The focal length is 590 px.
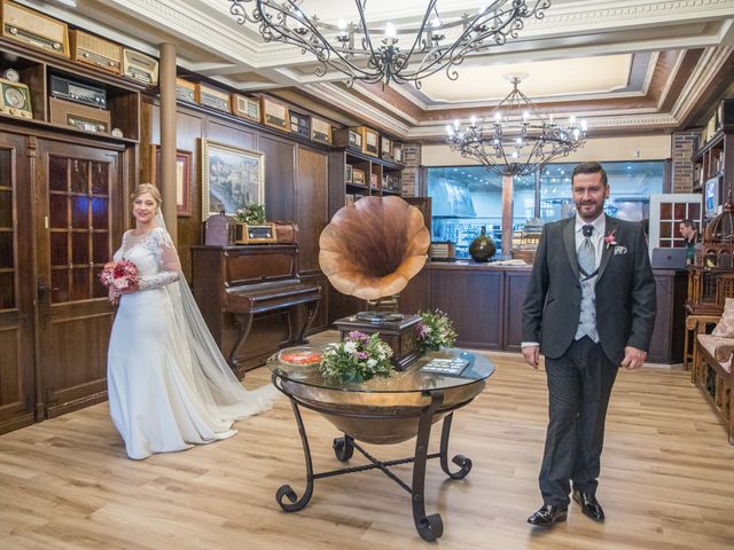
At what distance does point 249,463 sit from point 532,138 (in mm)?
4596

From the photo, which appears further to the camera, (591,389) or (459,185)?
(459,185)

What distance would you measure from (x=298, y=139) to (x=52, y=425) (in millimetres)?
4053

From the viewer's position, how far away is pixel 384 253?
2.71 m

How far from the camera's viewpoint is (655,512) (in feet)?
8.47

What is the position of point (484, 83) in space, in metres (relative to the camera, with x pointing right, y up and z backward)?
(1.40, 2.29, -7.02)

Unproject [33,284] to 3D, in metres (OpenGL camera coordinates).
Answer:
(-2.12, -0.06, -3.75)

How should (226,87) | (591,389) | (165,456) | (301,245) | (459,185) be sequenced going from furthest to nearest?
1. (459,185)
2. (301,245)
3. (226,87)
4. (165,456)
5. (591,389)

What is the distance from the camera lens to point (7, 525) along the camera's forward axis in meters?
2.45

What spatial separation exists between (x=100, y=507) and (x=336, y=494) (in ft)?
3.46

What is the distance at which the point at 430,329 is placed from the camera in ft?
9.37

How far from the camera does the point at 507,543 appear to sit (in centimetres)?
232

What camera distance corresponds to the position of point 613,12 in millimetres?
3924

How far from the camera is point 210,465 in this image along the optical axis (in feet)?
10.2

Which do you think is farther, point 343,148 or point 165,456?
point 343,148

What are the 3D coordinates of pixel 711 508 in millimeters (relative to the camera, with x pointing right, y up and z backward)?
(1529, -1035, -2615)

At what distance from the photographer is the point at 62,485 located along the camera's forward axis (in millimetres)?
2855

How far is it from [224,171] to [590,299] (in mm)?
4021

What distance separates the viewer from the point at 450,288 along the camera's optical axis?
20.9 ft

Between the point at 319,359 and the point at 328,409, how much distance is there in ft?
1.12

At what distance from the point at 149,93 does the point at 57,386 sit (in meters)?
2.31

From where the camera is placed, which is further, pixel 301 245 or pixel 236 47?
pixel 301 245

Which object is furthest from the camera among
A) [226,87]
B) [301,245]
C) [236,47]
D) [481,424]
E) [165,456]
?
[301,245]
